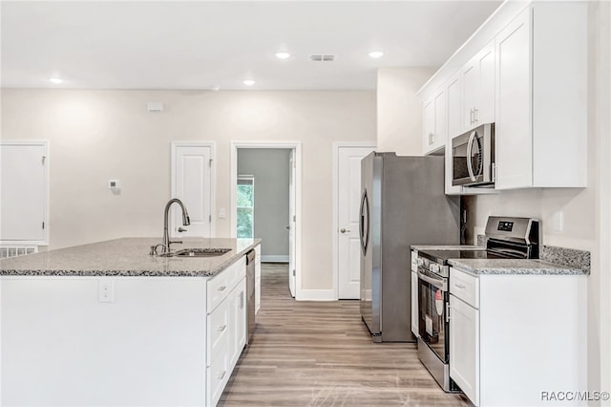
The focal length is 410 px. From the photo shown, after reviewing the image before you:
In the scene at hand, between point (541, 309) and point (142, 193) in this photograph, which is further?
point (142, 193)

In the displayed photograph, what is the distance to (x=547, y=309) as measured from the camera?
2.27 m

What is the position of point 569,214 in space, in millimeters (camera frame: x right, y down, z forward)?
(1536, 64, 2404)

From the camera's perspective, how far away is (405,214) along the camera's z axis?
3764mm

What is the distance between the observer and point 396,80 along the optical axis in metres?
4.61

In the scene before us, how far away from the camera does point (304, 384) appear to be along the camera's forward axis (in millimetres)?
2891

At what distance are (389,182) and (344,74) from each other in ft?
5.68

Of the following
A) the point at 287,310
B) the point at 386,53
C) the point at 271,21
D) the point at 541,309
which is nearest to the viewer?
the point at 541,309

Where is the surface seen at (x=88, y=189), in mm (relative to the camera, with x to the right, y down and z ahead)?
(-2914, -186, 5543)

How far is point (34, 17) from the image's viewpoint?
11.2ft

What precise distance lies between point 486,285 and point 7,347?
2580 millimetres

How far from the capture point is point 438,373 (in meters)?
2.87

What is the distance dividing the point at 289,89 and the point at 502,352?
4191 mm

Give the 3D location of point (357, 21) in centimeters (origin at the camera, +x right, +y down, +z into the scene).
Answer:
(43, -151, 344)

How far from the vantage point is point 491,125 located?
8.79 feet

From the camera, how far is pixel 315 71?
4738 millimetres

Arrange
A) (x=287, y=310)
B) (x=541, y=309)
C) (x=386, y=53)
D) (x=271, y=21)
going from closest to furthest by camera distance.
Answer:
(x=541, y=309) → (x=271, y=21) → (x=386, y=53) → (x=287, y=310)

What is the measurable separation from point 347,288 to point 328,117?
2316mm

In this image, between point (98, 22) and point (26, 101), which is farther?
point (26, 101)

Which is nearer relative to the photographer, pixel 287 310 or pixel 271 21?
pixel 271 21

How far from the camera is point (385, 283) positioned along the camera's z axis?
12.3 ft

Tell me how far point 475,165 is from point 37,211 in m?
5.47

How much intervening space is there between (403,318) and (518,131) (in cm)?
201
